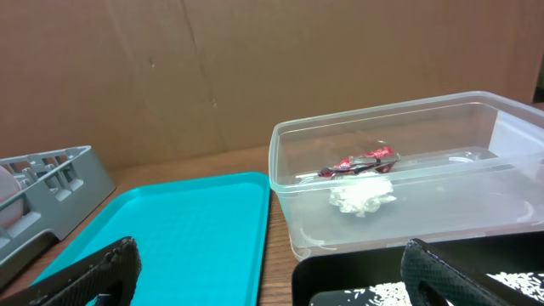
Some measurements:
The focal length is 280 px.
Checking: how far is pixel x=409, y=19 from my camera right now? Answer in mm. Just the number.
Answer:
515
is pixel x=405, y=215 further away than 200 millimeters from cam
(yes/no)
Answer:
Yes.
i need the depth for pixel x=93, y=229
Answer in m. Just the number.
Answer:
0.450
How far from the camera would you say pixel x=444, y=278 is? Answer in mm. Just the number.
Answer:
72
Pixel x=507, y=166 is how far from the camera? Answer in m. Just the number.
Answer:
0.249
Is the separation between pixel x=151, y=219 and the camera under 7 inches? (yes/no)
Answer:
No.
